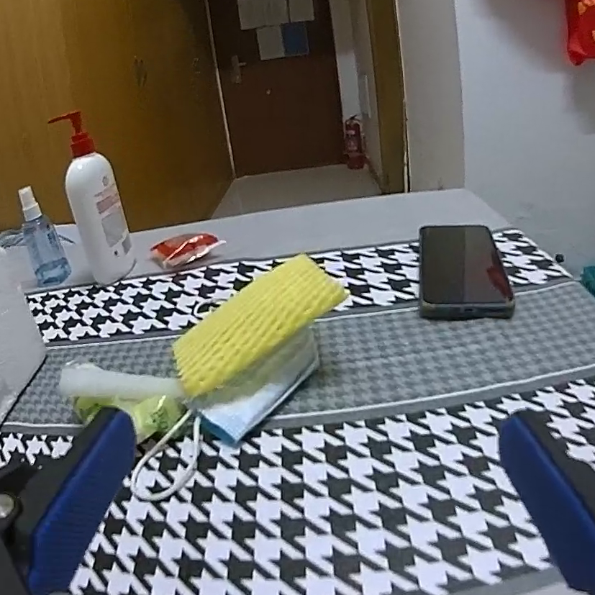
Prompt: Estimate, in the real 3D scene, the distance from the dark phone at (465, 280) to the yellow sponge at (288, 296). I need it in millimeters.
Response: around 164 millimeters

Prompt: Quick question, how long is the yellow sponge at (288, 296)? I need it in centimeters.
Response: around 10.9 centimeters

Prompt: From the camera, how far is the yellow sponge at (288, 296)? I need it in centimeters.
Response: around 27.0 centimeters

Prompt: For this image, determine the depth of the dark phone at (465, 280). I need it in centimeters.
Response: around 35.4 centimeters

